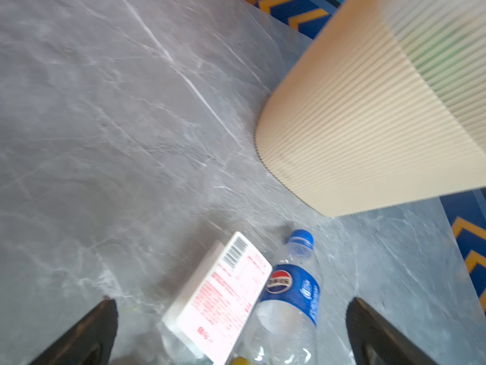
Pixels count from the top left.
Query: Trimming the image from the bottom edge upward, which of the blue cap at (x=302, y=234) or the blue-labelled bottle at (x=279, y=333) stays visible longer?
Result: The blue cap.
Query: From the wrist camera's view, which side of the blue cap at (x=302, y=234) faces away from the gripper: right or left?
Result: Right.
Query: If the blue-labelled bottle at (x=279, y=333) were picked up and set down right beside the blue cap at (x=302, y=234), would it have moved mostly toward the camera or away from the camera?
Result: Away from the camera.
